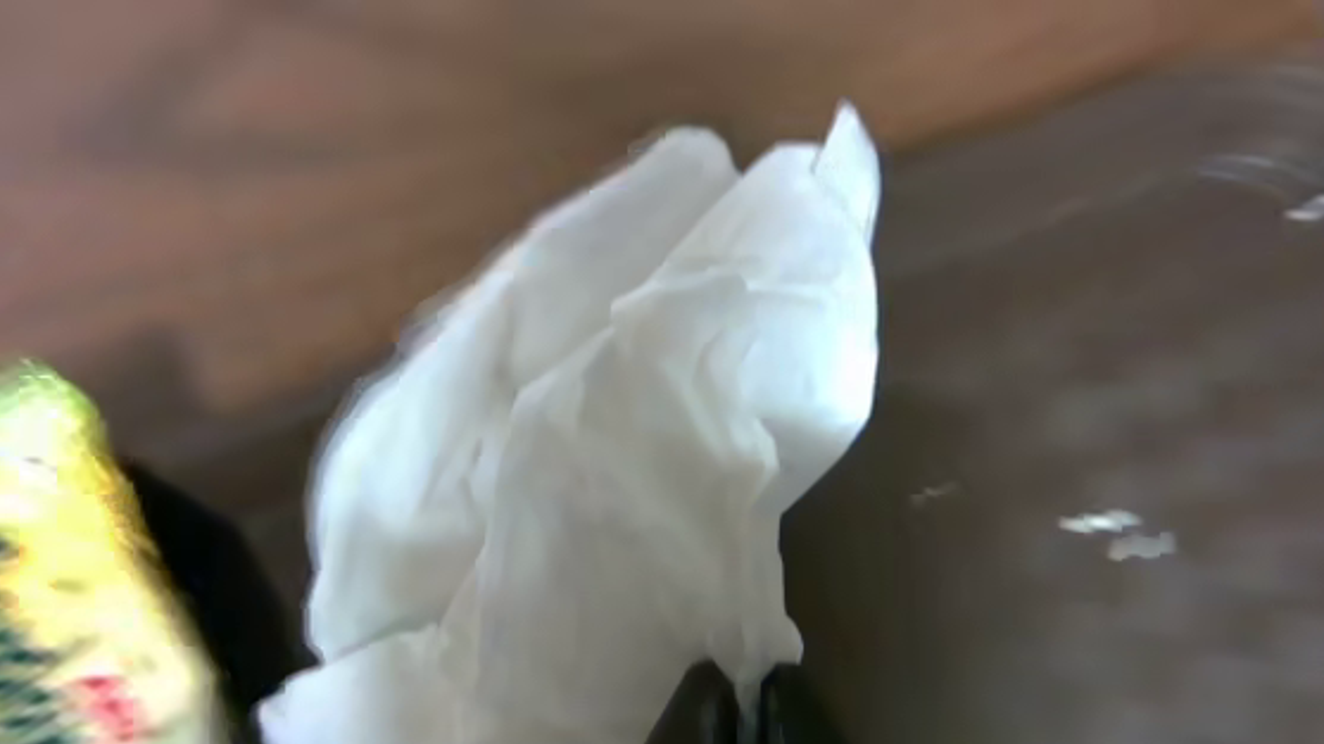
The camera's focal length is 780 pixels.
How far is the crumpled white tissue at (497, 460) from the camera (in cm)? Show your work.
Real size ≈ 7.3 cm
Edges: (336, 427), (778, 518)
Size in pixels = √((778 - 336)² + (518 - 427)²) = 451 px
Depth = focal length · real size / size in pixels = 780 · 7.3 / 451 = 12.6 cm
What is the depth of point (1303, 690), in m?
0.12
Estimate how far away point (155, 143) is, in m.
0.17
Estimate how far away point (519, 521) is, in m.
0.12
